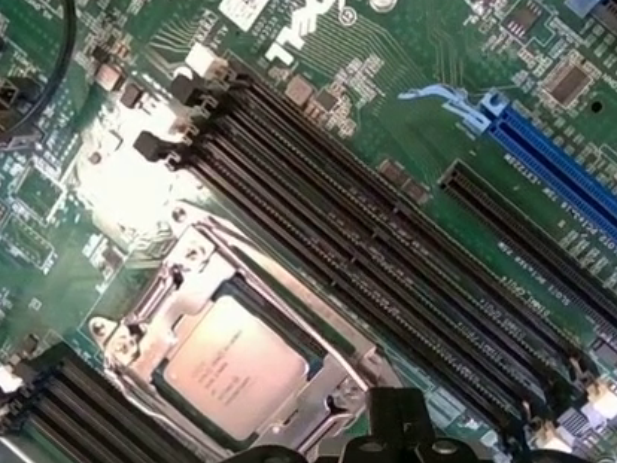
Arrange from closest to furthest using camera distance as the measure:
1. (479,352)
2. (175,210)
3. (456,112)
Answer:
1. (456,112)
2. (479,352)
3. (175,210)

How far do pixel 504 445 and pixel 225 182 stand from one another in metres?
0.118

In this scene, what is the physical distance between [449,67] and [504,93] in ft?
0.056

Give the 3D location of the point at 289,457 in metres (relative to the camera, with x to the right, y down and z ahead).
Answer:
(-0.003, 0.042, 0.106)

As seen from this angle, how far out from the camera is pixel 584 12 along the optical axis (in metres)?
0.152

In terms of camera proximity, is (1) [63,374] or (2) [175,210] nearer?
(2) [175,210]

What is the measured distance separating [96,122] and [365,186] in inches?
3.68

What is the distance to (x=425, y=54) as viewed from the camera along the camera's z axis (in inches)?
6.58

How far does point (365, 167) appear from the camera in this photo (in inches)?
6.99

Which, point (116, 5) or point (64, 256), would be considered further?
point (64, 256)

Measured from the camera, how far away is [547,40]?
158 mm

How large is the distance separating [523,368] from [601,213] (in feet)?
0.172

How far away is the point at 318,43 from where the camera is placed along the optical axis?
0.175 meters

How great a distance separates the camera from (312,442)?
0.197 m

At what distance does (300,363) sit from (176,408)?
53 millimetres

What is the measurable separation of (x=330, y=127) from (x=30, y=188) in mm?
111

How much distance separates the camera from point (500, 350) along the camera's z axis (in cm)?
17.4

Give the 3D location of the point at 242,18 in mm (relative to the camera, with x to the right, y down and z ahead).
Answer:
(-20, -64, 179)

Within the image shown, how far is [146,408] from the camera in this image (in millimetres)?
215

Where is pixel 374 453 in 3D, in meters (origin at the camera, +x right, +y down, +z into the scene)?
(0.013, 0.042, 0.109)

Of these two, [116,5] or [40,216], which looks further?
[40,216]

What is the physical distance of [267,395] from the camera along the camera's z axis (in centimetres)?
19.6

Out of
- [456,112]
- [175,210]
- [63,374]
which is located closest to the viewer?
[456,112]
